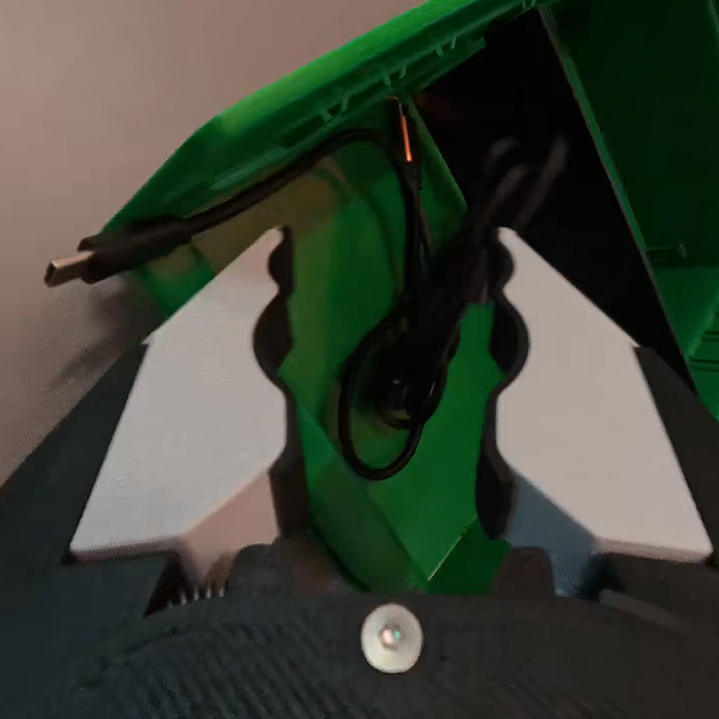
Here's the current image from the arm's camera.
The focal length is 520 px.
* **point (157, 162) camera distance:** 174 mm
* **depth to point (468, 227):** 182 mm
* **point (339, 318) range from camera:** 215 mm
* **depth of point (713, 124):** 256 mm
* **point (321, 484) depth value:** 161 mm
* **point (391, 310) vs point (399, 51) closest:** Point (399, 51)
